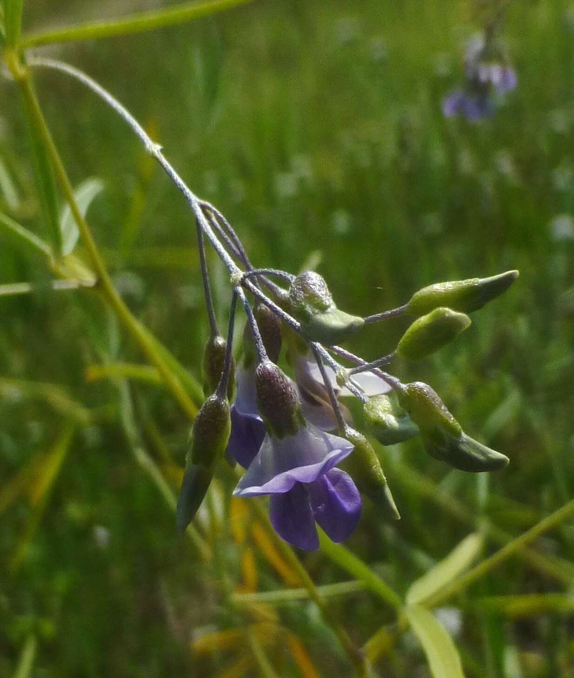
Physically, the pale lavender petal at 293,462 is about 1.2 cm in length.
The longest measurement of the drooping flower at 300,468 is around 1.9 cm.
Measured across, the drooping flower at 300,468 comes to 1.3 cm.
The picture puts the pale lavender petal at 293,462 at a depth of 11.2 cm.
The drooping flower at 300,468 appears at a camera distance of 10.8 cm.
